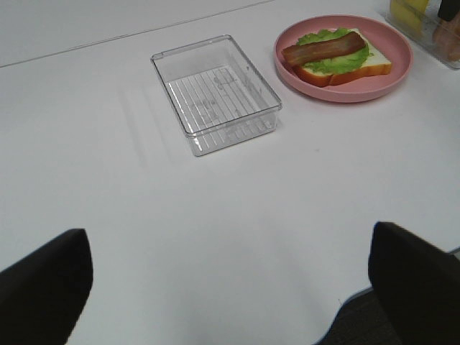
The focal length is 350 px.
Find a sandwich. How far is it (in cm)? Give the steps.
Location: (338, 57)
Edge pixels: (290, 66), (374, 47)
Size in the image = √((374 - 290)² + (66 - 47)²) = 86 px
Real size ≈ 14.0 cm
Distance = focal length × real size / size in the image = 350 × 14.0 / 86 = 57.0 cm
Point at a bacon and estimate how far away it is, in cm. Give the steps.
Location: (296, 54)
Edge pixels: (284, 58), (363, 39)
Size in the image = √((363 - 284)² + (58 - 39)²) = 81 px
Real size ≈ 12.7 cm
Distance = focal length × real size / size in the image = 350 × 12.7 / 81 = 54.9 cm
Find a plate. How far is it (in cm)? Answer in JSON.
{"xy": [387, 39], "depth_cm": 58.8}
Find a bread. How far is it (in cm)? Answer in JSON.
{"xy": [376, 65], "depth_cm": 53.9}
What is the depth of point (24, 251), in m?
0.395
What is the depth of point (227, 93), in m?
0.553
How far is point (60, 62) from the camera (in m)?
0.632
